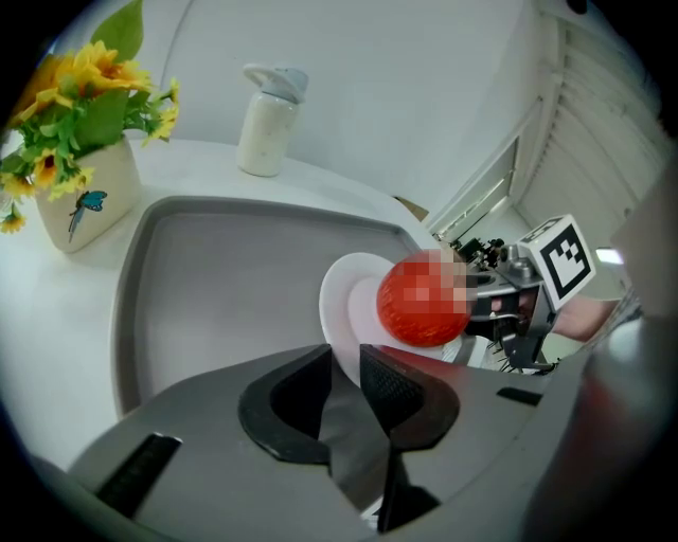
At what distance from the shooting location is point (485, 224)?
10.976 feet

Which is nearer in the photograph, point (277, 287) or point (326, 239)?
point (277, 287)

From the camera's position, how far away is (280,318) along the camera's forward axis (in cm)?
11.5

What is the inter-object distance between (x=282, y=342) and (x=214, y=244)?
101mm

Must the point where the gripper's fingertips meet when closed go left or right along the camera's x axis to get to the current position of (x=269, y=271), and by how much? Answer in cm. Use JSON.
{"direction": "left", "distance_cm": 7.1}

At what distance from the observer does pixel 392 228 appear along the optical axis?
1.006ft

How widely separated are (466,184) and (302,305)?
1.794 meters

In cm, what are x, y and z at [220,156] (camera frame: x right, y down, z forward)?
(-23.3, -22.1, 22.5)

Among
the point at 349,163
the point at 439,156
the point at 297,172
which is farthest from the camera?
the point at 439,156

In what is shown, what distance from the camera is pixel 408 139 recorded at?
0.576 meters

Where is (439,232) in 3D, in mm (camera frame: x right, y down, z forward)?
(1965, -761, 2883)

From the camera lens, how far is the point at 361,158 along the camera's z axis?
58.4 cm

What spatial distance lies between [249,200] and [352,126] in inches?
21.51

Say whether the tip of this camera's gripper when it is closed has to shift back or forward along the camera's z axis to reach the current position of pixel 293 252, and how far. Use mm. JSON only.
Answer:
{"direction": "forward", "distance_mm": 49}

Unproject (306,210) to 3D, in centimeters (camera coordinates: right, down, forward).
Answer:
(-4.4, -7.6, 19.1)

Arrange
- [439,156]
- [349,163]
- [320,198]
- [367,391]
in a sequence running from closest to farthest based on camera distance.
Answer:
1. [367,391]
2. [320,198]
3. [349,163]
4. [439,156]

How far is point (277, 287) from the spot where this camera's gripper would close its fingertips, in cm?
7.6

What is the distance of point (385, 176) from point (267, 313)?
2.766 feet

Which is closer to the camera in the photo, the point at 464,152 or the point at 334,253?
the point at 334,253

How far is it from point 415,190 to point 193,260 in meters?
1.157

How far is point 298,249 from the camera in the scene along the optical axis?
6.48 inches

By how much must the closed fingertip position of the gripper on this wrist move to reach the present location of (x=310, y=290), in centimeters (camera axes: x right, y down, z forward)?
(-3.6, -3.4, 3.5)

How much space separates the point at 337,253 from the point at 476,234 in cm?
519.8

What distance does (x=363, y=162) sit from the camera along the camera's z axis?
607 millimetres

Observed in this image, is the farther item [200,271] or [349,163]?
[349,163]

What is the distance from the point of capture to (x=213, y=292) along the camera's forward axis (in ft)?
0.324

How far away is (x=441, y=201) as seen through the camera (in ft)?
4.060
